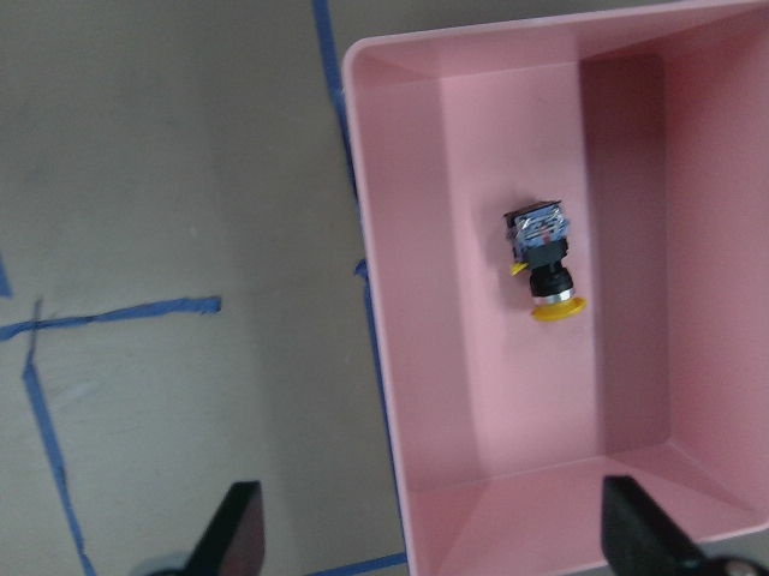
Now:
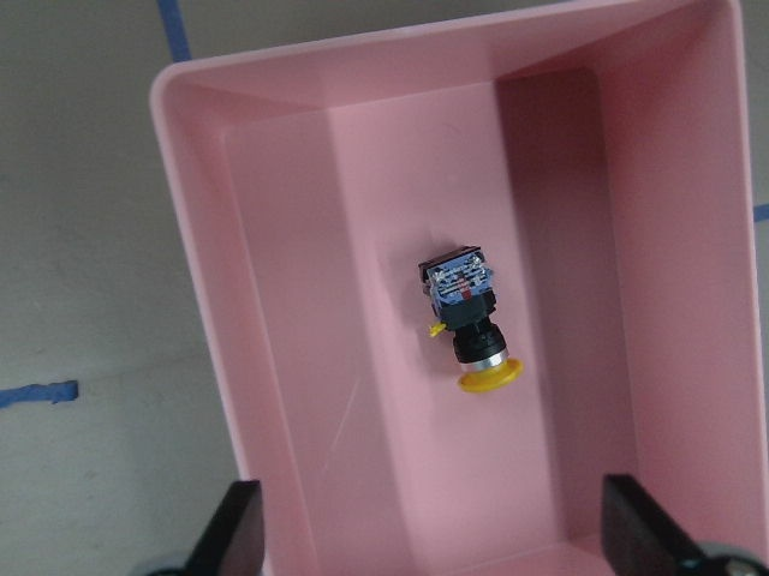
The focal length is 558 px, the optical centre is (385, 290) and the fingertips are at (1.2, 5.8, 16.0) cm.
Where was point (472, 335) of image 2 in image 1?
[548, 274]
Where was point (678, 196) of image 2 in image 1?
[727, 168]
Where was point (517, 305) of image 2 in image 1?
[582, 252]
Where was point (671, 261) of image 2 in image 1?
[715, 222]
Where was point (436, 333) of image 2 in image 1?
[517, 271]
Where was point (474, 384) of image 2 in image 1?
[544, 315]
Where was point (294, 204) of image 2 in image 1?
[408, 158]
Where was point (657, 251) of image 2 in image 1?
[704, 213]
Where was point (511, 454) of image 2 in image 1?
[566, 377]
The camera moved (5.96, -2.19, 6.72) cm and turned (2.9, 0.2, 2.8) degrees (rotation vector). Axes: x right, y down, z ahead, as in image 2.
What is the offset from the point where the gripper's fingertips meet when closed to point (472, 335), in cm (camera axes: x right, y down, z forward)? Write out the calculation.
Same point in image 1: (548, 274)
Lens distortion: small
Without the rotation = (548, 274) rotated by (-2.9, -0.2, -2.8) degrees = (546, 294)
Parallax in x = 546 - 472 = 74 px
Pixels from centre = 546 - 385 = 161 px
Depth = (focal length * move right - pixels from centre * move ahead) / parallax = (558 * 5.96 - 161 * 6.72) / 74 = (3325.68 - 1081.92) / 74 = 2243.76 / 74 = 30.3 cm
Right of the camera = (x - centre x) * depth / focal length = (472 - 385) * 30.3 / 558 = 4.7 cm
Down from the camera = (y - centre y) * depth / focal length = (335 - 290) * 30.3 / 558 = 2.4 cm
From the fingertips = (right, down, depth) - fingertips = (4.7, 2.4, 30.3) - (1.2, 5.8, 16.0) = (3.5, -3.4, 14.3) cm
Is that point where the fingertips would close? no
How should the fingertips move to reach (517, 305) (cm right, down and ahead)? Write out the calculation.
Same point in image 1: (582, 252)
Lens distortion: small
Without the rotation = (582, 252) rotated by (-2.9, -0.2, -2.8) degrees = (578, 271)
Parallax in x = 578 - 517 = 61 px
Pixels from centre = 578 - 385 = 193 px
Depth = (focal length * move right - pixels from centre * move ahead) / parallax = (558 * 5.96 - 193 * 6.72) / 61 = (3325.68 - 1296.96) / 61 = 2028.72 / 61 = 33.3 cm
Right of the camera = (x - centre x) * depth / focal length = (517 - 385) * 33.3 / 558 = 7.9 cm
Down from the camera = (y - centre y) * depth / focal length = (305 - 290) * 33.3 / 558 = 0.9 cm
From the fingertips = (right, down, depth) - fingertips = (7.9, 0.9, 33.3) - (1.2, 5.8, 16.0) = (6.7, -4.9, 17.3) cm
Is that point where the fingertips would close? no
